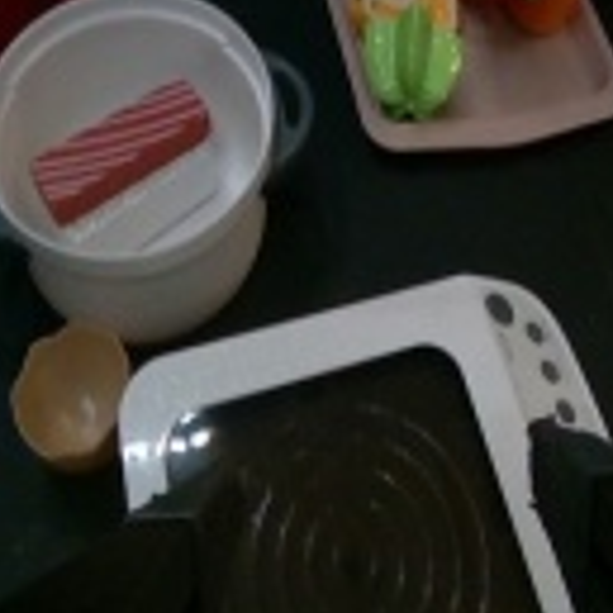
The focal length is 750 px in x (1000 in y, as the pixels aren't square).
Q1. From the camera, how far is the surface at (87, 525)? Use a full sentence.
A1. The photo places the surface at (87, 525) at a depth of 29.1 centimetres.

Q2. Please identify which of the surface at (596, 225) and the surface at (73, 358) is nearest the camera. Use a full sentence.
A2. Between the surface at (596, 225) and the surface at (73, 358), the lens is nearest to the surface at (73, 358).

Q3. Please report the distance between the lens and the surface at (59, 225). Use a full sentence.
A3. Relative to the camera, the surface at (59, 225) sits at a depth of 32.3 centimetres.

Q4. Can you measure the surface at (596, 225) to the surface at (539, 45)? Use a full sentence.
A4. The straight-line distance between the surface at (596, 225) and the surface at (539, 45) is 9.7 centimetres.

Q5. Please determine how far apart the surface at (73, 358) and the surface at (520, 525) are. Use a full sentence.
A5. The straight-line distance between the surface at (73, 358) and the surface at (520, 525) is 18.2 centimetres.

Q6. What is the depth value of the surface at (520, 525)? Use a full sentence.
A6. In this image, the depth of the surface at (520, 525) is roughly 27.7 centimetres.

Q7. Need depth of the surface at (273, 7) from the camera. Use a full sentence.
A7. Along the camera's viewing axis, the surface at (273, 7) is 42.0 centimetres out.

